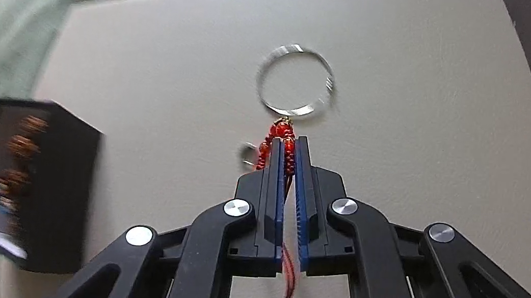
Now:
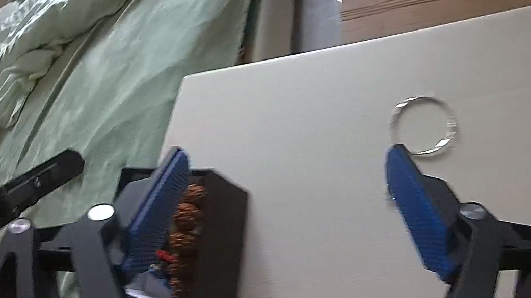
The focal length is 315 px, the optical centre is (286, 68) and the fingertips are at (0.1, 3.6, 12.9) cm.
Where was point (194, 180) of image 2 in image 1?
[37, 114]
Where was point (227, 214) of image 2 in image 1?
[67, 155]
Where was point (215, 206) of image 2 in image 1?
[54, 145]
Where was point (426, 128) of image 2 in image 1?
[299, 86]
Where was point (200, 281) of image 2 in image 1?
[33, 226]
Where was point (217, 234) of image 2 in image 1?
[54, 176]
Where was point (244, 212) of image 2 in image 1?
[94, 156]
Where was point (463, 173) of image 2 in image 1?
[335, 144]
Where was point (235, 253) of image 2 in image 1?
[80, 200]
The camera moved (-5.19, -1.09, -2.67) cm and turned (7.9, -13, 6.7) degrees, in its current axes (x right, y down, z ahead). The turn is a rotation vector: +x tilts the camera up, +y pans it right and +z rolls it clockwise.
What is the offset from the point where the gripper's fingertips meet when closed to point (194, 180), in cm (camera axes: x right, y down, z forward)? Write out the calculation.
Match in image 1: (37, 114)
Lens distortion: too large to triangulate
Depth: about 21.5 cm
Right of the camera: about -6.8 cm
Down from the camera: about 8.3 cm
Offset = (right, down, depth) - fingertips = (-6.8, 8.3, 21.5) - (0.1, 3.6, 12.9) = (-6.9, 4.7, 8.6) cm
Is that point where the fingertips would close? no
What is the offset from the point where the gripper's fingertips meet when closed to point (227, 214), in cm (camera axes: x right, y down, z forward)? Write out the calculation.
Match in image 1: (67, 155)
Lens distortion: too large to triangulate
Depth: about 21.7 cm
Right of the camera: about -4.5 cm
Down from the camera: about 11.1 cm
Offset = (right, down, depth) - fingertips = (-4.5, 11.1, 21.7) - (0.1, 3.6, 12.9) = (-4.6, 7.5, 8.8) cm
Is that point where the fingertips would close? no
